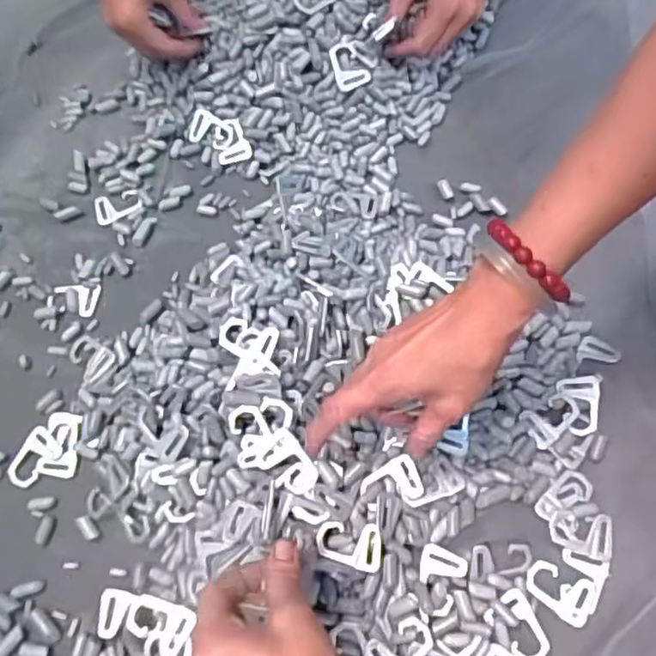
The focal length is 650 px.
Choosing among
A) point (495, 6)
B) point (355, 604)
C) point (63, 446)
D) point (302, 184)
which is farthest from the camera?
point (495, 6)

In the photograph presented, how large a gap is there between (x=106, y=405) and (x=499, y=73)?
0.435 metres

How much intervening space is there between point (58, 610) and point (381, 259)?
0.343 metres

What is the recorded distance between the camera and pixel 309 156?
0.583 meters

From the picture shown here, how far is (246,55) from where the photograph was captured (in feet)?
1.928

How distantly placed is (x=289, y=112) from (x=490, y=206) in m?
0.196

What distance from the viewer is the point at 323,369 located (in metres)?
0.476

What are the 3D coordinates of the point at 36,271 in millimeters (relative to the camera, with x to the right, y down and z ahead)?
(-246, -47, 552)

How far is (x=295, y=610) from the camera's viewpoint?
0.329 metres

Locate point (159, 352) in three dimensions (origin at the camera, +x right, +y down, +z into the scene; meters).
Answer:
(-0.125, 0.018, 0.484)

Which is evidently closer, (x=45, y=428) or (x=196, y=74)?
(x=45, y=428)

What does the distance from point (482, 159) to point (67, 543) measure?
0.449 meters

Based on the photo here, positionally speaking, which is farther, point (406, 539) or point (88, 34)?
point (88, 34)

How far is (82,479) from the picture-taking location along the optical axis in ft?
1.566

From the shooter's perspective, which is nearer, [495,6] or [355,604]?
[355,604]

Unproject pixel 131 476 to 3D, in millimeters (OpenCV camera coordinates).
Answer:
(-137, 104, 457)

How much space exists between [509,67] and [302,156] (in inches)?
7.80

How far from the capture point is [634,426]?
46.3 centimetres

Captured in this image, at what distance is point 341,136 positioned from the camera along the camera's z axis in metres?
0.579

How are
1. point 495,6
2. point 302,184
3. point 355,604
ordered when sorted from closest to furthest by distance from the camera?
point 355,604 < point 302,184 < point 495,6

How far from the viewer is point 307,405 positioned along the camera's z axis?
45.5 centimetres

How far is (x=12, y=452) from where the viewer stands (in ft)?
1.610

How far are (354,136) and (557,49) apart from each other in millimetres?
196
